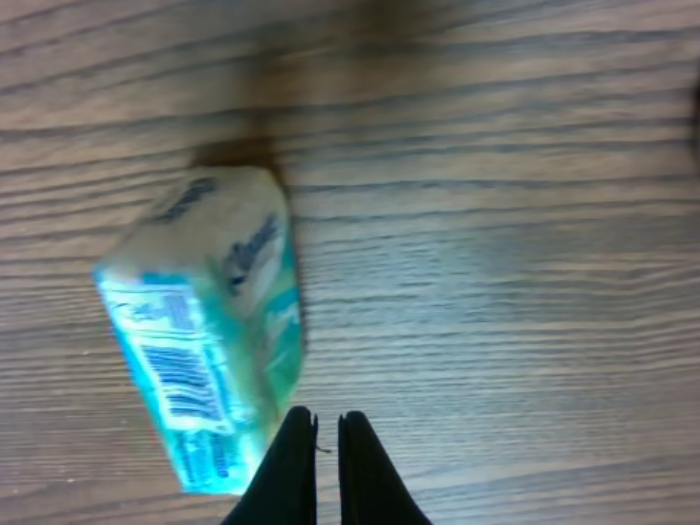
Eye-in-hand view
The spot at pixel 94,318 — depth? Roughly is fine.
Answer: About 6 inches.
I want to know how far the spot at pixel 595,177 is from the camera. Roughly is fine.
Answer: That's 5 inches.
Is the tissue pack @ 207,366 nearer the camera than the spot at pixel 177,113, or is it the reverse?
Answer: The tissue pack @ 207,366 sits closer.
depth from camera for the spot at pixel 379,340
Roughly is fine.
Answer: Estimated at 6 inches.
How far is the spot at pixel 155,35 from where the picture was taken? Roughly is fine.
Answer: Close to 4 inches.
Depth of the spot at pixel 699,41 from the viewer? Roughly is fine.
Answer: The camera is 4 inches from the spot at pixel 699,41.
